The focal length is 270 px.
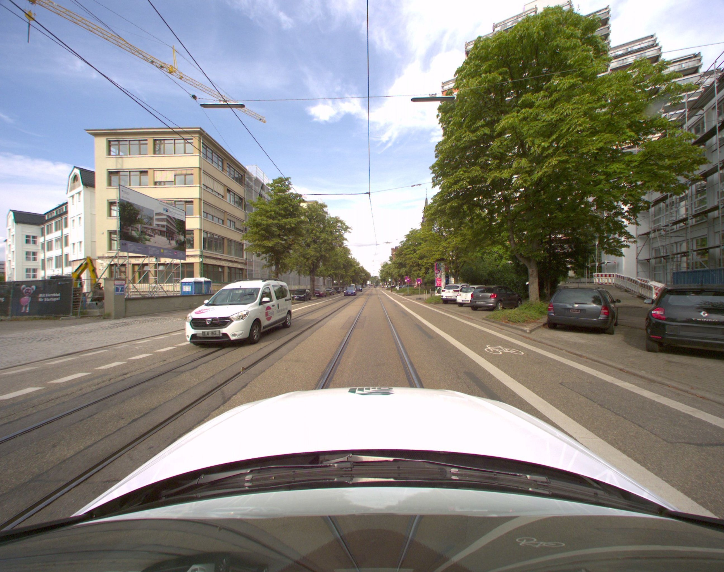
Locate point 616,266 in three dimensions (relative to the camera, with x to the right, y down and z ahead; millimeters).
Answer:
(22442, -1637, 24407)

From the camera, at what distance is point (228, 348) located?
22.6 feet

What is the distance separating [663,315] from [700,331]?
0.57 meters

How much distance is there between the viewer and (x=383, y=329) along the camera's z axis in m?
9.39

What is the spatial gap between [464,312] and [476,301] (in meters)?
1.42

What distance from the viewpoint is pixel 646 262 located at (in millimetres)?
21932

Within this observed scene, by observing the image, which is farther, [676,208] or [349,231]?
[349,231]

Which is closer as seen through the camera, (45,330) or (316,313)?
(45,330)

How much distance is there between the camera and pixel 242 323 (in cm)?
737

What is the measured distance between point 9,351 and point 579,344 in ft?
48.5

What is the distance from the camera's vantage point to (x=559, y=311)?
8.59m

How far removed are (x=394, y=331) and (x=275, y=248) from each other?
1633 cm

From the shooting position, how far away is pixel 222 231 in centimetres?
3904

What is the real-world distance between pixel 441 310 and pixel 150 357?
47.5 ft

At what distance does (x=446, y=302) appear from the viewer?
876 inches

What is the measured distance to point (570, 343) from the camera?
6.92m

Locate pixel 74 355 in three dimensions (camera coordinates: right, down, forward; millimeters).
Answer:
(-7249, 1748, 6709)

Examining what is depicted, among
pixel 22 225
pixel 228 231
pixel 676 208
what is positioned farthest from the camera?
pixel 22 225

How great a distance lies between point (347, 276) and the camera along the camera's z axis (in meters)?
79.1

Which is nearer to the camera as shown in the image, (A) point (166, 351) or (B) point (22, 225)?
(A) point (166, 351)

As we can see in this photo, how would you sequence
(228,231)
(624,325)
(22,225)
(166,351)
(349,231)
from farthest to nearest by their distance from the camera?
(22,225) → (228,231) → (349,231) → (624,325) → (166,351)

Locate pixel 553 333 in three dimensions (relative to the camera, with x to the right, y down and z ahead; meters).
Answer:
(5.81, 1.51, 8.44)

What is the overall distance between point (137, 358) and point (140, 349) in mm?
1220
